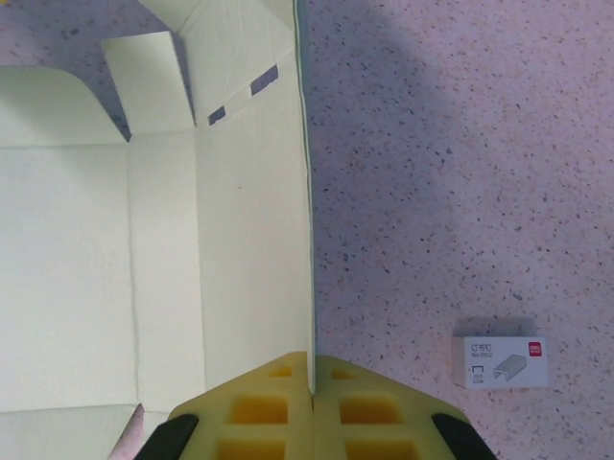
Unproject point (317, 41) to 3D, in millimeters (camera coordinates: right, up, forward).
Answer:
(6, 133, 259)

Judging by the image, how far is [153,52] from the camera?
0.566 ft

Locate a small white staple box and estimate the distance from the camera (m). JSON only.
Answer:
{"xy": [501, 362], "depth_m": 0.224}

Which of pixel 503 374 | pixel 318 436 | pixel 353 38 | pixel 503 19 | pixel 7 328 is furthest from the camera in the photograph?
pixel 503 19

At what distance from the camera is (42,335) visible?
0.193 m

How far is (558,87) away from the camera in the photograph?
284mm

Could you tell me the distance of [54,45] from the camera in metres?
0.231

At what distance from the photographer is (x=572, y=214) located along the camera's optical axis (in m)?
0.267

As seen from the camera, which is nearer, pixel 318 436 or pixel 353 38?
pixel 318 436

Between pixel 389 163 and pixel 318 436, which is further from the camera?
pixel 389 163

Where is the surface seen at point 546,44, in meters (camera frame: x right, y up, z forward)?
(0.185, 0.147, 0.289)

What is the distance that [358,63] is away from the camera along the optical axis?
10.27 inches

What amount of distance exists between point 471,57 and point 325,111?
12.2 cm

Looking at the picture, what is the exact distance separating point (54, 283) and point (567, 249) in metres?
0.323

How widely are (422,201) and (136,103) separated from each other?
18.0 centimetres

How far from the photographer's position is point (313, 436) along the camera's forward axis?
0.058m

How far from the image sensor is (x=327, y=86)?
0.835 ft

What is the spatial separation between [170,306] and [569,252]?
0.872ft
